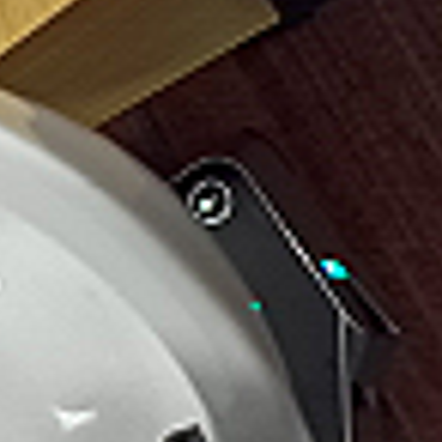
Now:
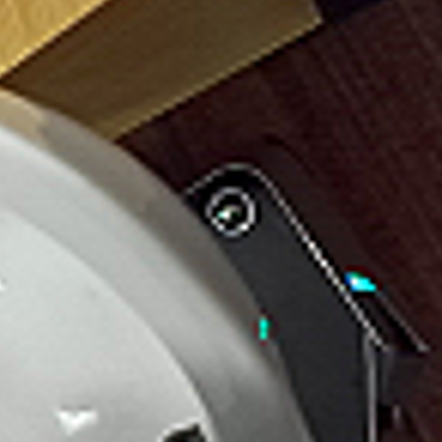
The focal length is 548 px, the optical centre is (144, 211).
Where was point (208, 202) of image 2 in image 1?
[191, 191]
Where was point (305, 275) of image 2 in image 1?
[281, 262]
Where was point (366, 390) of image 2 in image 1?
[340, 371]
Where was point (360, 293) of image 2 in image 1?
[336, 281]
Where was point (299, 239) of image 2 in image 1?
[275, 226]
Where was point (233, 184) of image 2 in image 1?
[212, 176]
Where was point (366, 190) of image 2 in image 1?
[342, 181]
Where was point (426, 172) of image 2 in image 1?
[399, 163]
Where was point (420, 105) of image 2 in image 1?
[393, 98]
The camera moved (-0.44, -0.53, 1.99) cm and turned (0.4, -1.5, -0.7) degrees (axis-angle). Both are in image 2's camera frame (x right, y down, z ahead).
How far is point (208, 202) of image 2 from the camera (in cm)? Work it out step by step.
In image 1: (191, 191)
Lens distortion: small
Corrected for the turn = (191, 191) rotated by (-0.4, 1.5, 0.7) degrees = (206, 195)
Parallax in y = 195 - 202 = -7 px, too small to triangulate
Depth ~ 66.2 cm
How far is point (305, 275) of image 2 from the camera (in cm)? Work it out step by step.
In image 1: (281, 262)
Lens distortion: small
Corrected for the turn = (281, 262) rotated by (-0.4, 1.5, 0.7) degrees = (296, 268)
Parallax in x = 296 - 305 = -9 px, too small to triangulate
Depth ~ 61.4 cm
